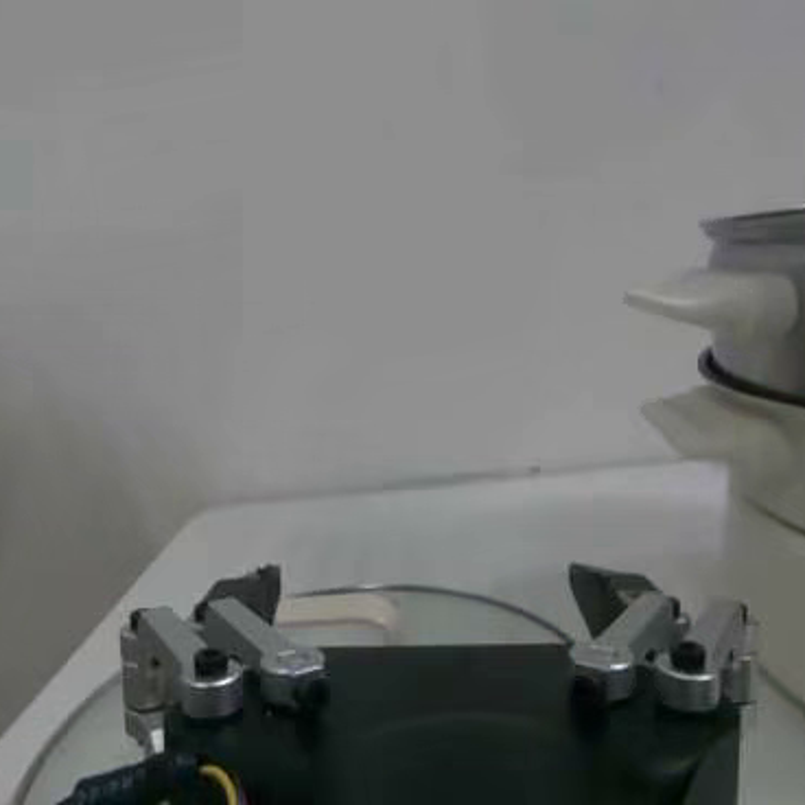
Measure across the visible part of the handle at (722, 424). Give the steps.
True span ≈ 2.7 cm
Edges: (704, 457), (733, 405)
Span in the image = sqrt((733 - 704)^2 + (457 - 405)^2) = 60 px
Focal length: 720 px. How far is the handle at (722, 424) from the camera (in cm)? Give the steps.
Depth = focal length * true span / span in the image = 720 * 2.7 / 60 = 32.4 cm
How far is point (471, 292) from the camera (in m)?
0.644
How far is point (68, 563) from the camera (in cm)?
73.3
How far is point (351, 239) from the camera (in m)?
0.639
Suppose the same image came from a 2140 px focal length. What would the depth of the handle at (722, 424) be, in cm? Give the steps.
Depth = focal length * true span / span in the image = 2140 * 2.7 / 60 = 96.3 cm
